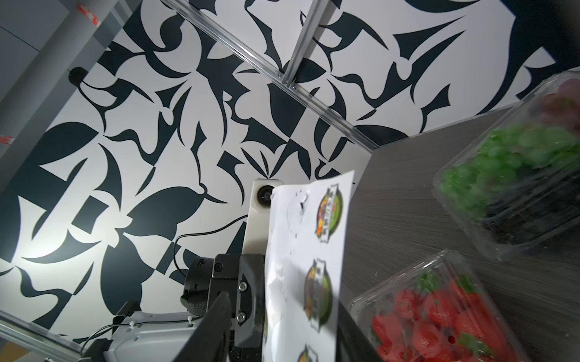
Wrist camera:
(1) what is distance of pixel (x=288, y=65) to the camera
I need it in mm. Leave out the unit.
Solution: 632
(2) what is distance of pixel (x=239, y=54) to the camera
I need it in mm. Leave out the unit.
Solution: 719
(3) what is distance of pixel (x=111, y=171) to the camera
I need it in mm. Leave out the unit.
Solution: 606
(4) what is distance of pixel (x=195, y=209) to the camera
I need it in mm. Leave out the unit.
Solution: 666
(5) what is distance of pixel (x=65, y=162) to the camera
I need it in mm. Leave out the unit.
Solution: 576
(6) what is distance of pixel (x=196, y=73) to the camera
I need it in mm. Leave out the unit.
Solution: 684
